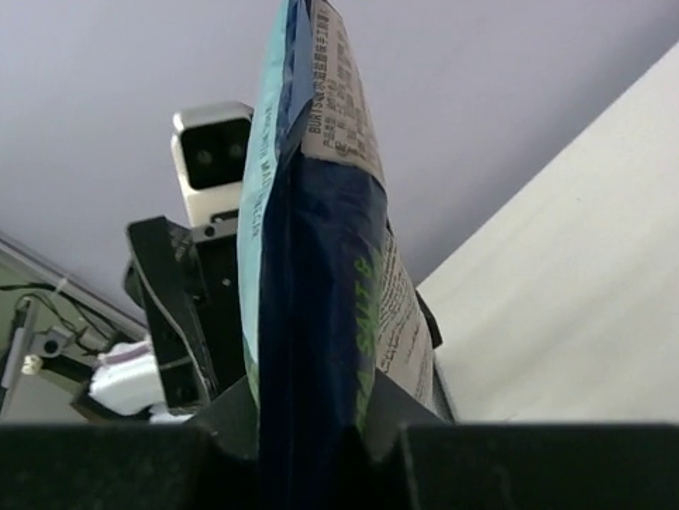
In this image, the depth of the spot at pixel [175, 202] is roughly 74 cm.
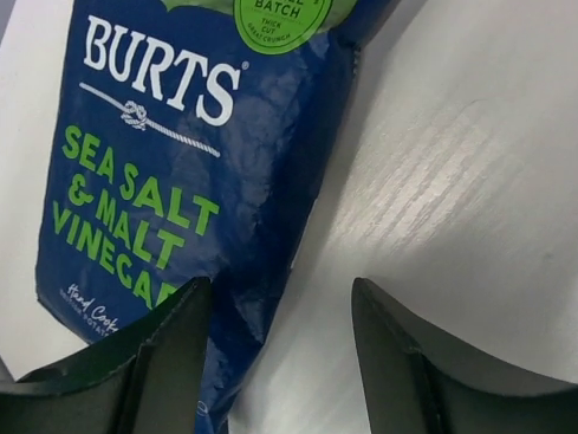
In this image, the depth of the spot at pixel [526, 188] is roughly 13 cm.
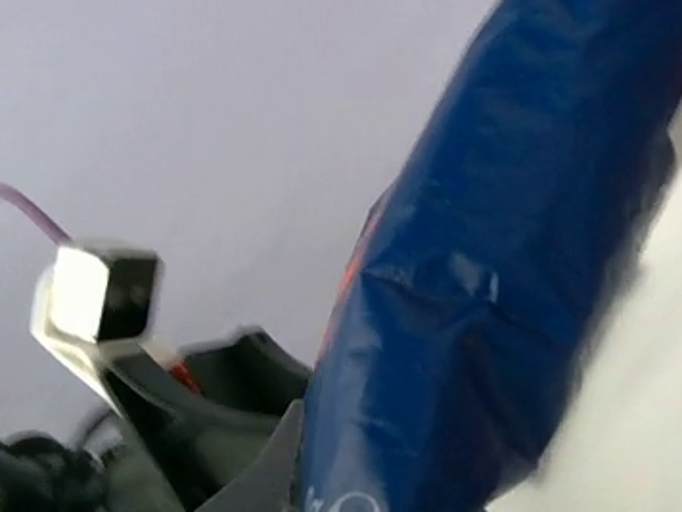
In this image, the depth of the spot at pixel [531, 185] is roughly 7 cm.
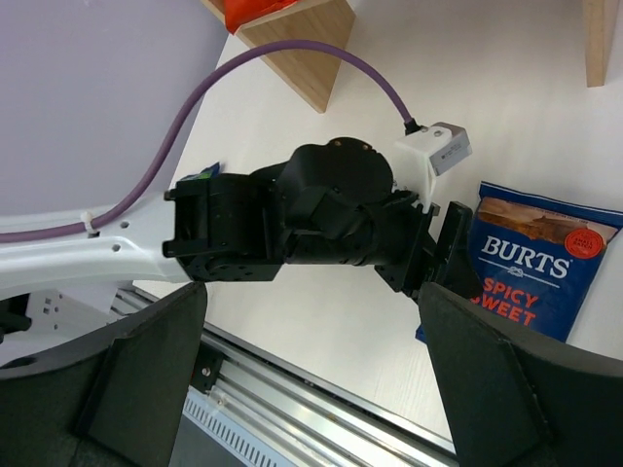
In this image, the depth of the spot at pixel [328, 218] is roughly 27 cm.
